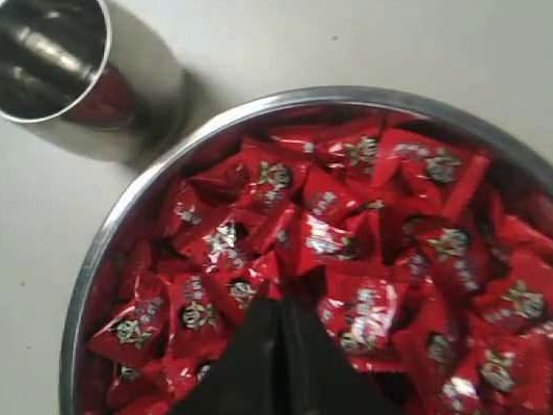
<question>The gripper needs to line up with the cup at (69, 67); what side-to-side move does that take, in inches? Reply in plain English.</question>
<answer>Lining my fingers up with the cup at (69, 67) takes a sideways move of 3.9 in to the left.</answer>
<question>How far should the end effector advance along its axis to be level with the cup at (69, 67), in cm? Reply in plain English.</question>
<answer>Ignoring sideways offset, the cup at (69, 67) is ahead of the fingertips along the approach axis by 15.2 cm.</answer>
